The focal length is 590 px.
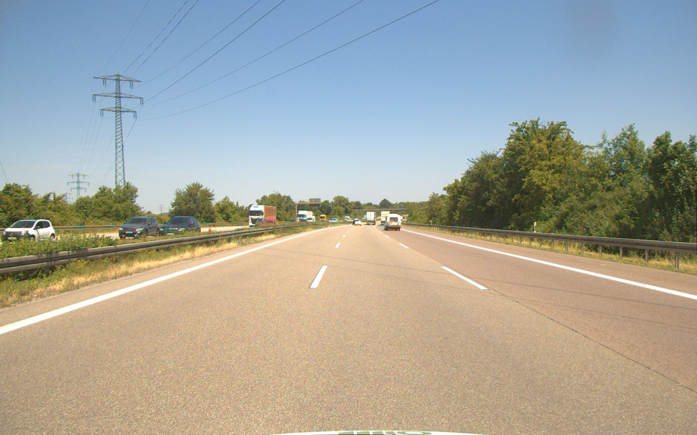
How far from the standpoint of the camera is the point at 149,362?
6148 mm

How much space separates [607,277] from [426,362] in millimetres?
10456

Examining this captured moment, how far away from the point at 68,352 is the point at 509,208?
51.3 m

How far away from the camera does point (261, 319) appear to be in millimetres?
8627

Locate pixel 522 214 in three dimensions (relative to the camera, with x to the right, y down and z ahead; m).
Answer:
(14.36, 0.06, 50.10)

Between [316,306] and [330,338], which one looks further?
[316,306]

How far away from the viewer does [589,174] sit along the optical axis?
41.0 m

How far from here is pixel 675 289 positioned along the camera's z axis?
1278 cm

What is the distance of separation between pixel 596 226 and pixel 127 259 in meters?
22.9

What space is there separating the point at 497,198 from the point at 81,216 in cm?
4691

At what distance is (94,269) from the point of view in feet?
49.3

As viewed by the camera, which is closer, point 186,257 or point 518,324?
point 518,324

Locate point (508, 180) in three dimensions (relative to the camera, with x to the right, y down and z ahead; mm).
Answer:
(15551, -3213, 58936)

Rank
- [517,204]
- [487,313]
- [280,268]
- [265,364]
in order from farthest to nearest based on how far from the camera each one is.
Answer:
[517,204], [280,268], [487,313], [265,364]

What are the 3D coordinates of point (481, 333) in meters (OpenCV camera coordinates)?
(1.67, 1.51, 7.73)

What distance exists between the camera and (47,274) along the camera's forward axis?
13520 millimetres

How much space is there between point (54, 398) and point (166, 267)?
13.2m

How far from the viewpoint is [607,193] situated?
3363 centimetres

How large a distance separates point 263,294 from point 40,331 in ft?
14.2

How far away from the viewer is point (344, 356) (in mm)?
6423

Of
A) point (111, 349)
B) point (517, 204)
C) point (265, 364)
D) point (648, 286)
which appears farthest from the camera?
point (517, 204)

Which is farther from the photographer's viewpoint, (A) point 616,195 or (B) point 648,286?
(A) point 616,195

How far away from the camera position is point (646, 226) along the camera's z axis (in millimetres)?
27032
